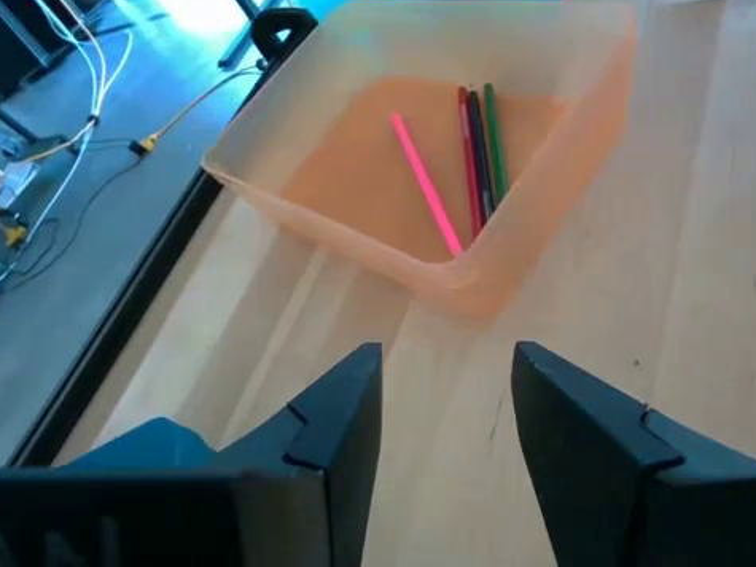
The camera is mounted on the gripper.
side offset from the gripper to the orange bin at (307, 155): left 3.5 in
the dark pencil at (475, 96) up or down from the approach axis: up
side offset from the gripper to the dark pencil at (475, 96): right 1.8 in
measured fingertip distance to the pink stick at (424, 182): 10.7 in
